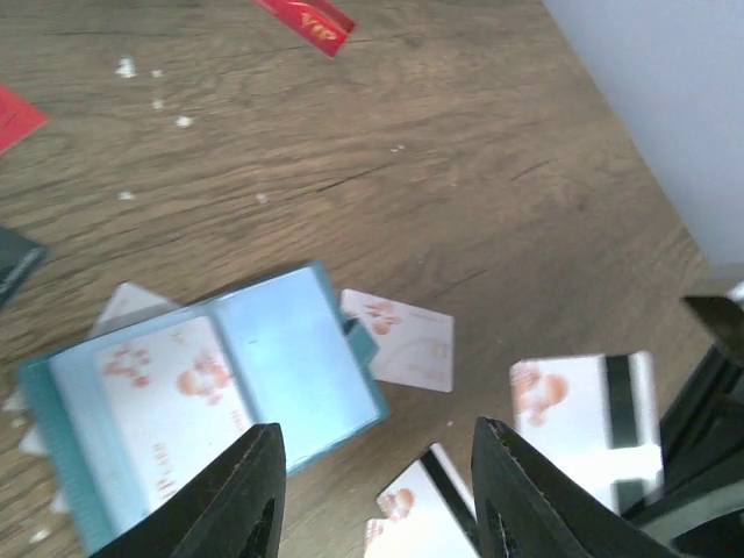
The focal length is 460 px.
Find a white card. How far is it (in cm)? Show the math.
Location: (414, 337)
Edges: (386, 380), (406, 305)
Size in pixels = √((406 - 386)² + (380 - 305)²) = 78 px
Physical size ≈ 5.4 cm
Distance from the camera = focal length × physical size / size in pixels = 460 × 5.4 / 78 = 31.8 cm
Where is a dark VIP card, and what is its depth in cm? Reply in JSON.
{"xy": [21, 255], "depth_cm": 21.8}
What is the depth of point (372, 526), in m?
0.253
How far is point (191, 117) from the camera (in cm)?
28.4
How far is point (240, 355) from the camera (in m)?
0.239
